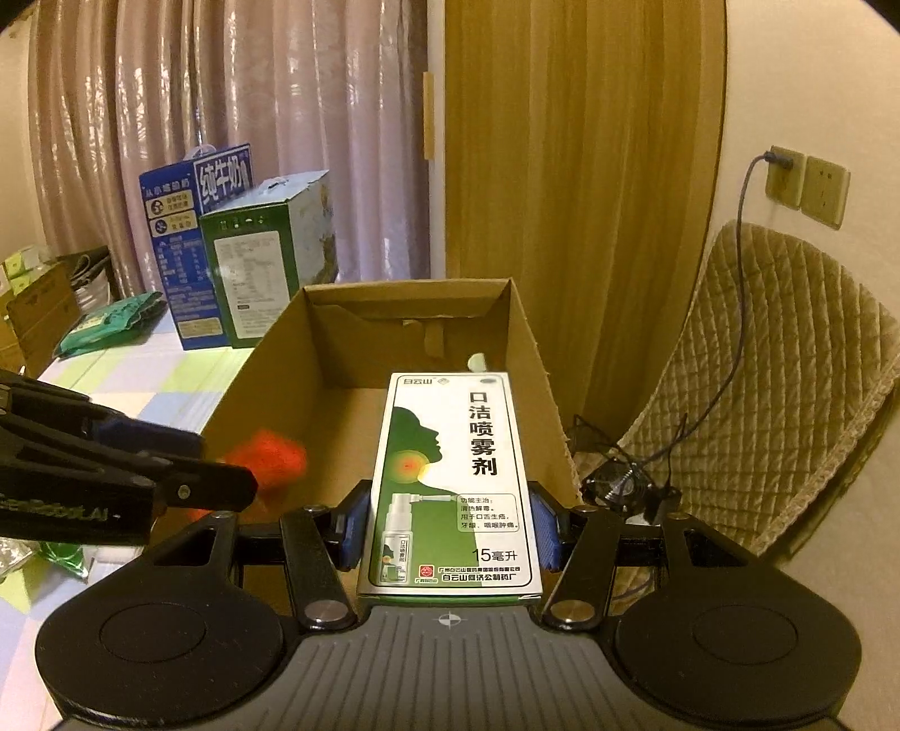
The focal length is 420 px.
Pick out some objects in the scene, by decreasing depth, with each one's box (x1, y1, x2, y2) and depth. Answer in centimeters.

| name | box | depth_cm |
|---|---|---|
| green plastic packet | [56, 292, 166, 358] | 55.5 |
| small cardboard box | [201, 171, 337, 347] | 46.6 |
| open brown cardboard box | [204, 279, 578, 522] | 44.7 |
| blue milk carton | [139, 144, 253, 350] | 41.9 |

